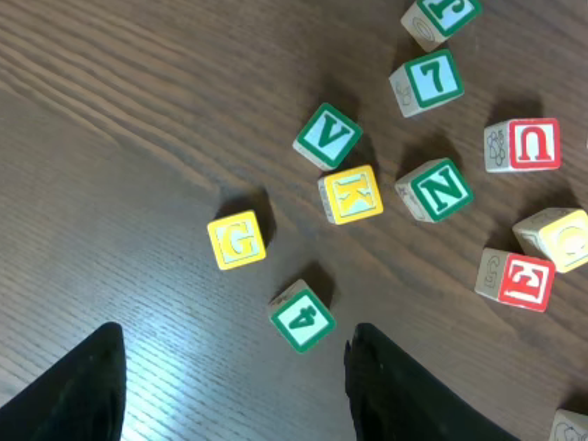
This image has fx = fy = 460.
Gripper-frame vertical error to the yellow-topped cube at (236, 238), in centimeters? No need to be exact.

Down: 8 centimetres.

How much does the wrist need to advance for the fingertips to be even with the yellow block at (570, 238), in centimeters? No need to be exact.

16 centimetres.

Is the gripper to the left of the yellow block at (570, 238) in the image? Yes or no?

Yes.

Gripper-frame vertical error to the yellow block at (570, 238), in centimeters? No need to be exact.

Down: 7 centimetres.

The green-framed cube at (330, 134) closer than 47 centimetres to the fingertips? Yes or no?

Yes.

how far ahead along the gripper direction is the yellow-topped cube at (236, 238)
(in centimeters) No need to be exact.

17 centimetres.

